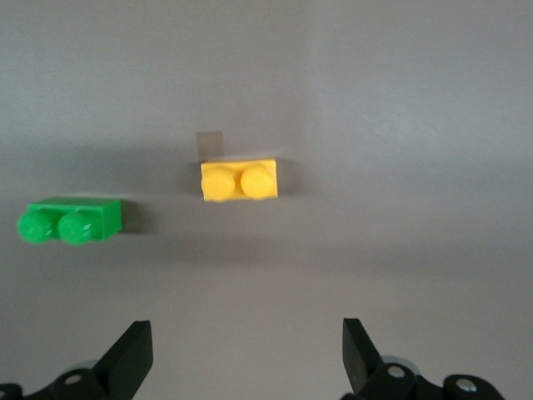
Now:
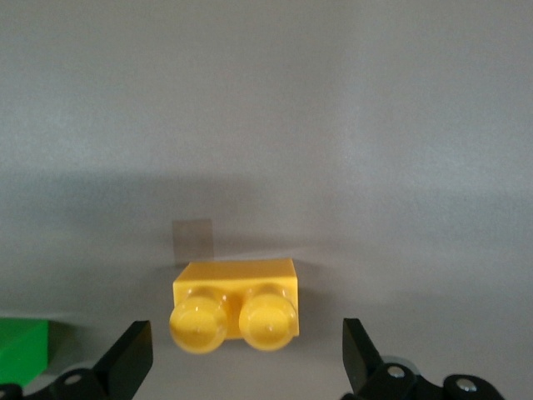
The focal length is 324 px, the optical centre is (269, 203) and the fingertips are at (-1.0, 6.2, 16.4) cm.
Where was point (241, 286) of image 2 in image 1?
[241, 166]
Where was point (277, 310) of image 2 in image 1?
[264, 175]
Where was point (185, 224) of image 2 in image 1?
[204, 135]
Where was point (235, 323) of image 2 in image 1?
[239, 186]
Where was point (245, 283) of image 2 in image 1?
[244, 165]
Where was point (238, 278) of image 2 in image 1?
[240, 163]
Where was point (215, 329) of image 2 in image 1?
[227, 183]
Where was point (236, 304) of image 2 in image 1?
[238, 177]
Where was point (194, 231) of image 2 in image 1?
[210, 139]
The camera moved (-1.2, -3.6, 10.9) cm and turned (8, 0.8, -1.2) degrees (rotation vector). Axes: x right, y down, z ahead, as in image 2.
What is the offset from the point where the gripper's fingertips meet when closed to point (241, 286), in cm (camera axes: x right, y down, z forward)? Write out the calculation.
In image 1: (241, 166)
Lens distortion: small
Corrected for the turn = (241, 166) rotated by (-8, -0.8, 1.2) degrees = (237, 211)
Shift in y = 211 - 286 = -75 px
Pixels from centre = 211 - 203 = 8 px
Depth = (focal length * move down - pixels from centre * move ahead) / shift = (324 * (-3.6) - 8 * 10.9) / (-75) = (-1166.4 - 87.2) / (-75) = -1253.6 / (-75) = 16.7 cm
Right of the camera = (x - centre x) * depth / focal length = (241 - 269) * 16.7 / 324 = -1.4 cm
Down from the camera = (y - centre y) * depth / focal length = (286 - 203) * 16.7 / 324 = 4.3 cm
From the fingertips = (right, down, depth) - fingertips = (-1.4, 4.3, 16.7) - (-1.0, 6.2, 16.4) = (-0.4, -1.9, 0.3) cm
Between the fingers? no
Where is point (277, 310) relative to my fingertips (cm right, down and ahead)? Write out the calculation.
In image 1: (264, 175)
Lens distortion: small
Corrected for the turn = (264, 175) rotated by (-8, -0.8, 1.2) degrees = (260, 220)
Shift in y = 220 - 310 = -90 px
Pixels from centre = 220 - 203 = 17 px
Depth = (focal length * move down - pixels from centre * move ahead) / shift = (324 * (-3.6) - 17 * 10.9) / (-90) = (-1166.4 - 185.3) / (-90) = -1351.7 / (-90) = 15.0 cm
Right of the camera = (x - centre x) * depth / focal length = (277 - 269) * 15.0 / 324 = 0.4 cm
Down from the camera = (y - centre y) * depth / focal length = (310 - 203) * 15.0 / 324 = 5.0 cm
From the fingertips = (right, down, depth) - fingertips = (0.4, 5.0, 15.0) - (-1.0, 6.2, 16.4) = (1.4, -1.2, -1.4) cm
Between the fingers? maybe
